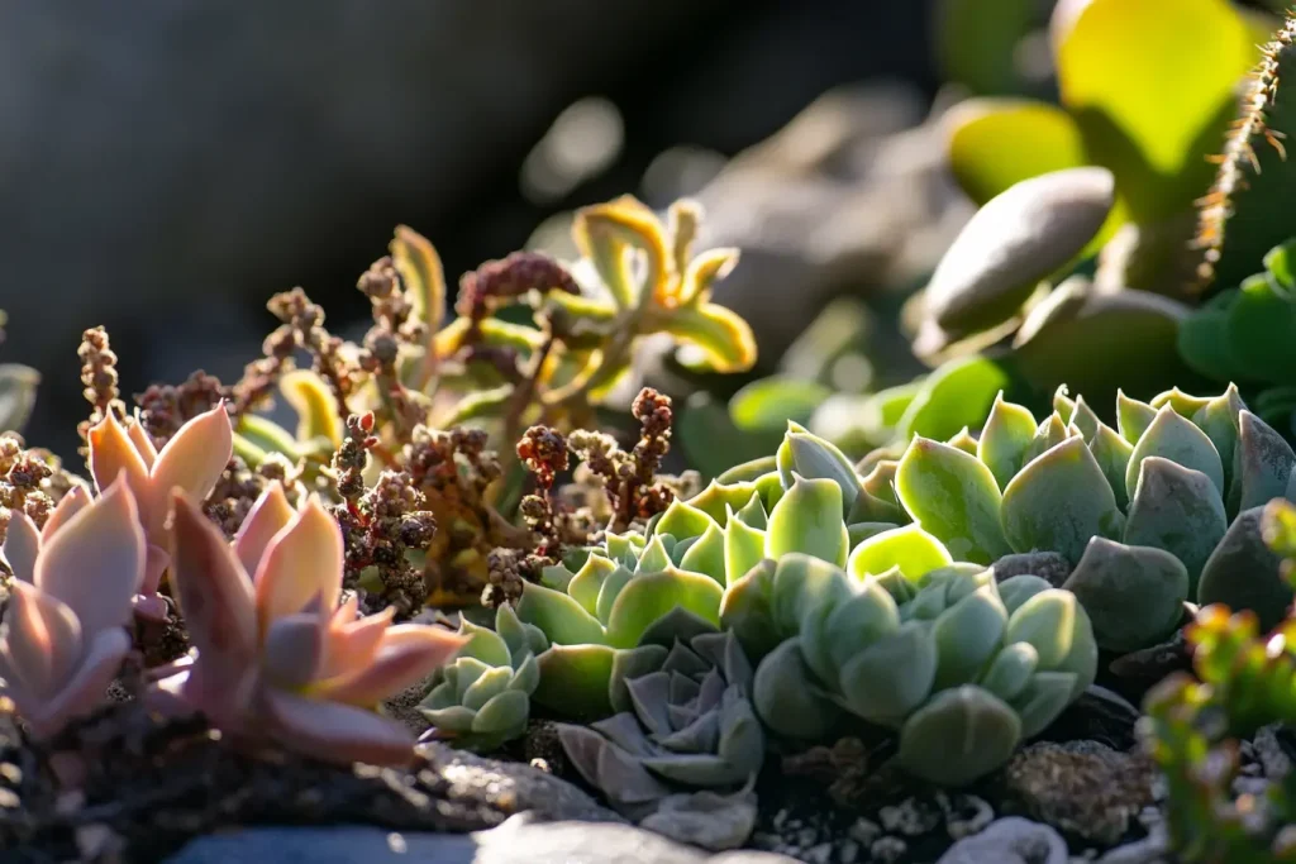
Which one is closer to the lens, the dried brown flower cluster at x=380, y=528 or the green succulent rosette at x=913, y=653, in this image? the green succulent rosette
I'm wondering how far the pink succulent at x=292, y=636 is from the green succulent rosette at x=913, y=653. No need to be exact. 10 centimeters
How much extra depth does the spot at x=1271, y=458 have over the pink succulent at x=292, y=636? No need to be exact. 5 centimeters
